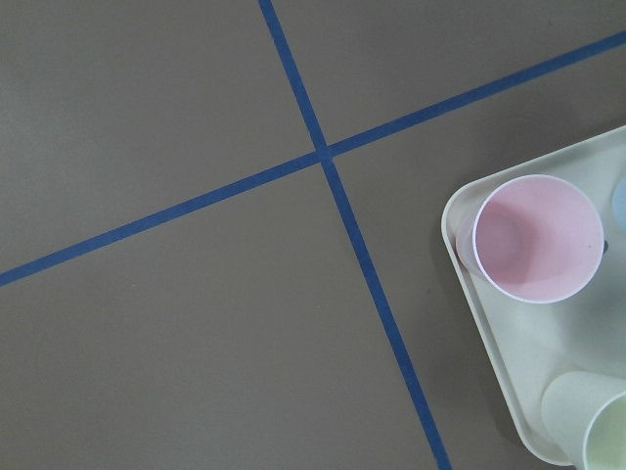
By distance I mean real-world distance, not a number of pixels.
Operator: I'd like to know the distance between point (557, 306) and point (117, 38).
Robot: 41.0cm
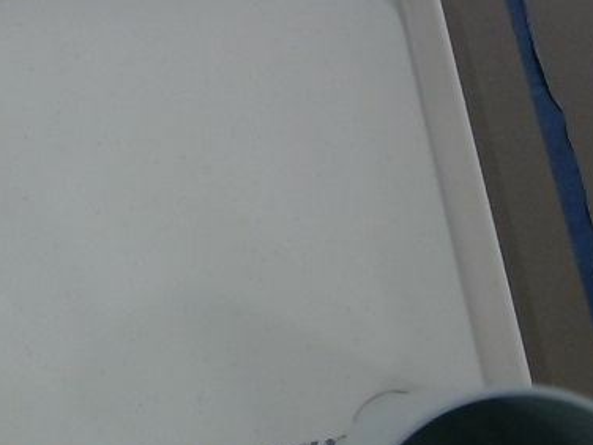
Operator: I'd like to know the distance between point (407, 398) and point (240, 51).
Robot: 12.3cm
